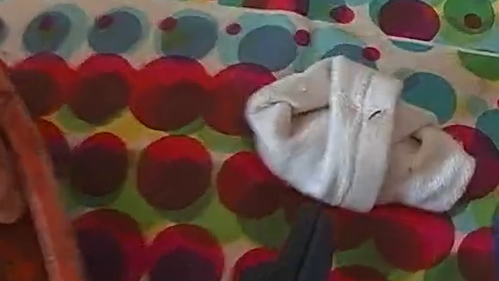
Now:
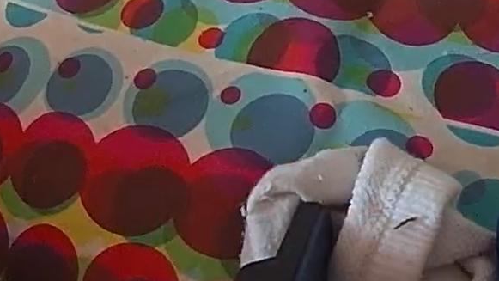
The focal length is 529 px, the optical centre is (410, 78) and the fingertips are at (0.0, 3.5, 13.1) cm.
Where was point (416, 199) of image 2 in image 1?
[376, 97]
